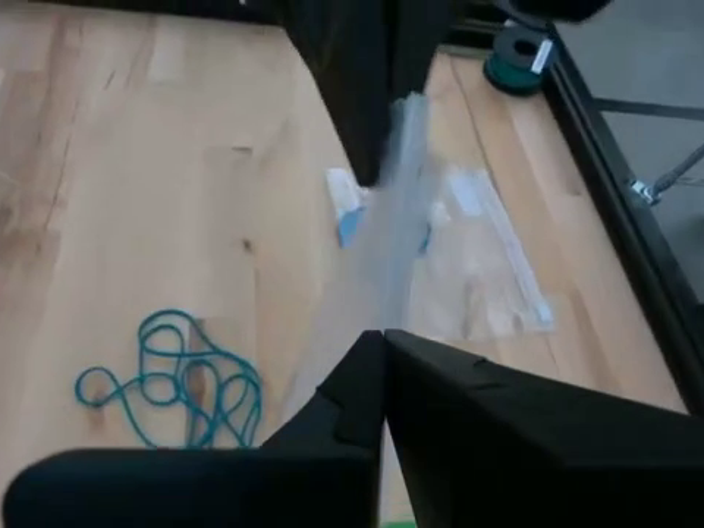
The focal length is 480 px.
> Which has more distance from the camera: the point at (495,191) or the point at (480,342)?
the point at (495,191)
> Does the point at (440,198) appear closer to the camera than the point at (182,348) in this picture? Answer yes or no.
no
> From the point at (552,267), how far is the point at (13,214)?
41.2 cm
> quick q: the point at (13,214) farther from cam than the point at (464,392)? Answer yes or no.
yes
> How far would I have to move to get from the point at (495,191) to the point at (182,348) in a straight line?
29.6 cm
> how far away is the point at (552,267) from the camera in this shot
40.0 cm
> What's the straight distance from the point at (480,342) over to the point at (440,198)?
13.2 cm
